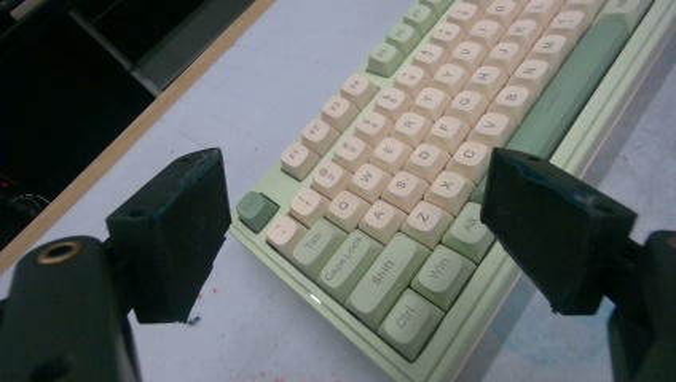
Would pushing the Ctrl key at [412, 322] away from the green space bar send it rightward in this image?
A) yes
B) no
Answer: B
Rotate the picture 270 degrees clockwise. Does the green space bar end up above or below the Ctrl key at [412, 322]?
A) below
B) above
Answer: B
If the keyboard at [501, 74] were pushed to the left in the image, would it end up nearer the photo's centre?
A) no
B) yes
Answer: B
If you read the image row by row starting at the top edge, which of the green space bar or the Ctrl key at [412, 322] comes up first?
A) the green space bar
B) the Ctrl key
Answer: A
